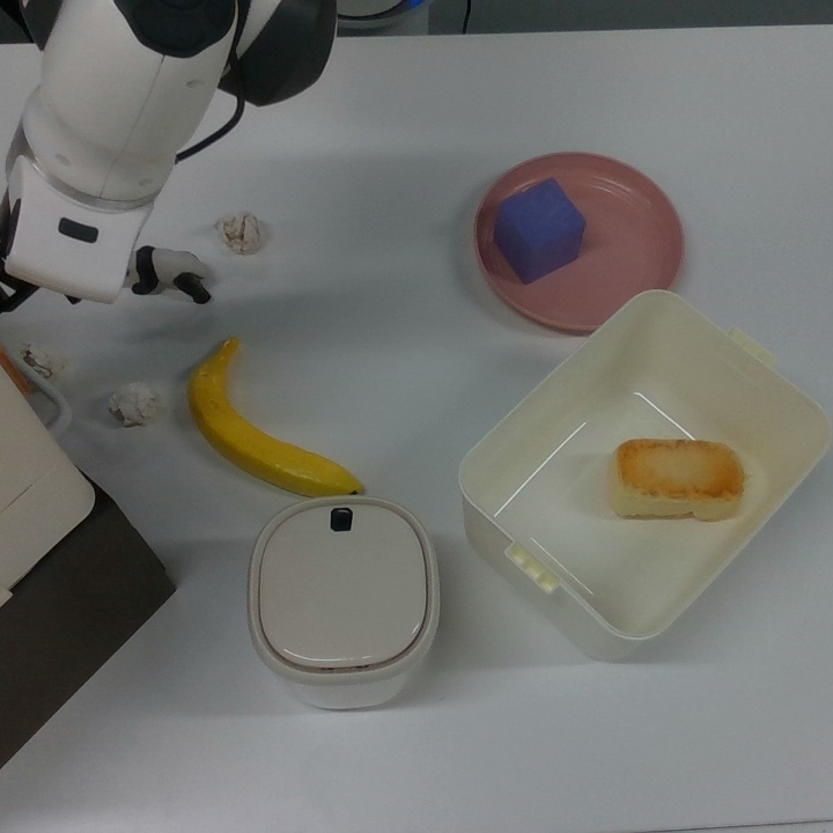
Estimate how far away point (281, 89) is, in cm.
64.2
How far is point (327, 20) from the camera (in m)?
0.630
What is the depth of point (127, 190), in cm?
59.5
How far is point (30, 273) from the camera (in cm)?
58.4
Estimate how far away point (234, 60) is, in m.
0.620
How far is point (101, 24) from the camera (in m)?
0.503
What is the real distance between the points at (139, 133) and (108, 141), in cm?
1.8
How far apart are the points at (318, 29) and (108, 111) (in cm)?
15.5
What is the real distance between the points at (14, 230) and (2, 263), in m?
0.104
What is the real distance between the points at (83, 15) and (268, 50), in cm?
13.4
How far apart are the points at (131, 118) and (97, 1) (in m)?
0.059
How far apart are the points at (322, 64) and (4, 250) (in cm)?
23.7
